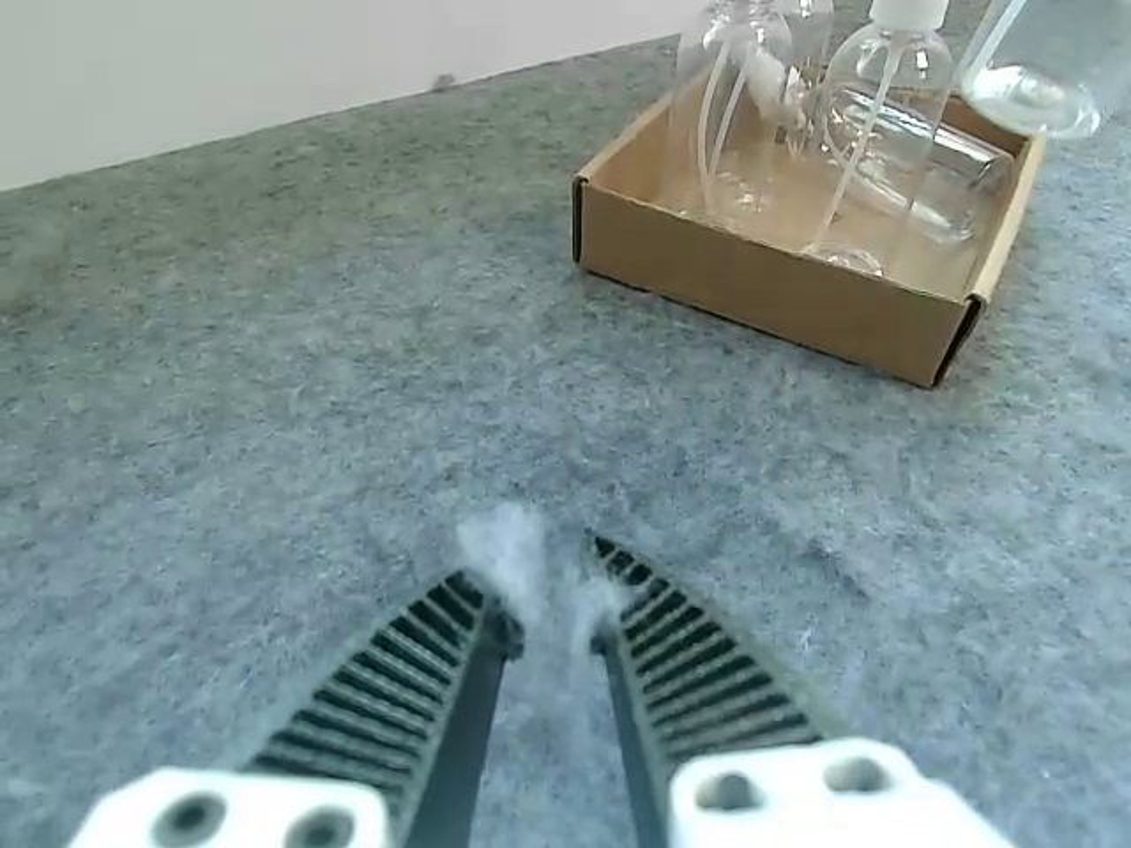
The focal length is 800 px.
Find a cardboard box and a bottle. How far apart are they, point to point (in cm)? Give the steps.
Cardboard box: at (905, 327), depth ~ 26.8 cm
Bottle: at (893, 66), depth ~ 26.7 cm
Gap in the image plane ~ 8.7 cm
Depth gap = 26.8 - 26.7 = 0.1 cm
Distance = sqrt(gap in the image plane**2 + depth gap**2) = sqrt(8.7**2 + 0.1**2) = 8.7 cm
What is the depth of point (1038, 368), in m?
0.287
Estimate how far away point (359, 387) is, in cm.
28.2
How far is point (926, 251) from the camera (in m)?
0.334
